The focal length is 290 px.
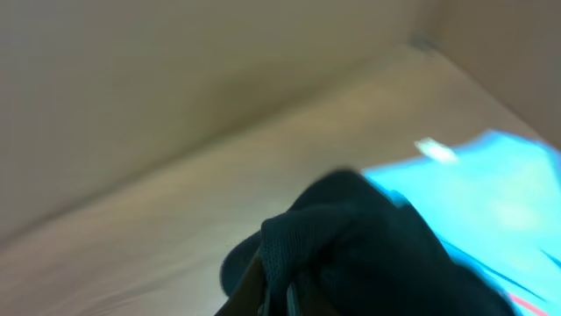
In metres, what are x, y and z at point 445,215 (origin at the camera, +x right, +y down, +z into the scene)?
(0.212, 0.074, 0.356)

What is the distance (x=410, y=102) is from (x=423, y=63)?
95 mm

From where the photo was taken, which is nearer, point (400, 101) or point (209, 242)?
point (209, 242)

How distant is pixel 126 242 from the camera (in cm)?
41.5

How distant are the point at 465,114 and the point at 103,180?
0.570 m

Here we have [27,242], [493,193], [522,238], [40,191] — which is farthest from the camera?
[27,242]

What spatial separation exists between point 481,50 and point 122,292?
0.645m

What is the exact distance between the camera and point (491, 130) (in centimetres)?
41.7

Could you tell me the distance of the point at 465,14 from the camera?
45.2 centimetres

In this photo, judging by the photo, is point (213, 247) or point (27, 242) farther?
point (27, 242)

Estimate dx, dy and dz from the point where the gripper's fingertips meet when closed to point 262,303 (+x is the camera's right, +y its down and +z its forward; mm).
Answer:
(-3, -5, -37)

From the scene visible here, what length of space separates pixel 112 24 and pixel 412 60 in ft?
1.543

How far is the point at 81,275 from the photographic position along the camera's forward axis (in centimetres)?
40.0

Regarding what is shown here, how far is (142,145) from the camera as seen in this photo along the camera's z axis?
1.367 ft

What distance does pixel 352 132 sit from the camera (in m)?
0.453

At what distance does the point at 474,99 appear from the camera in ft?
1.471

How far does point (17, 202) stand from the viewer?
0.394m

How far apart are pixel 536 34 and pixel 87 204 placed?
706 mm

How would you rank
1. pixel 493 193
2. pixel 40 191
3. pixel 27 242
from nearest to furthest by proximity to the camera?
1. pixel 493 193
2. pixel 40 191
3. pixel 27 242

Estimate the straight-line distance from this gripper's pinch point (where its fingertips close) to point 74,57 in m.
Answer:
0.311

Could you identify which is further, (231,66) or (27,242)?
(27,242)

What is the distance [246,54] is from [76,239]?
14.83 inches

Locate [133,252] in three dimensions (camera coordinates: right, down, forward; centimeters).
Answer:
(-20.7, 13.7, 40.6)

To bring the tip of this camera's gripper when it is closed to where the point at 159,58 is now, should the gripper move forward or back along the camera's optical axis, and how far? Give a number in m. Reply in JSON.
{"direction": "forward", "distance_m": 0.231}

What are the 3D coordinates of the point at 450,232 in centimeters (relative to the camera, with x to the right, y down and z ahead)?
(21.1, 9.2, 34.5)

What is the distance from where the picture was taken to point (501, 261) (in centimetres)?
32.0

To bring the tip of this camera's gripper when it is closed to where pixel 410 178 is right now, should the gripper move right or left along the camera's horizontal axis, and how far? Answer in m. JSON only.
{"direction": "right", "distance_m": 0.184}
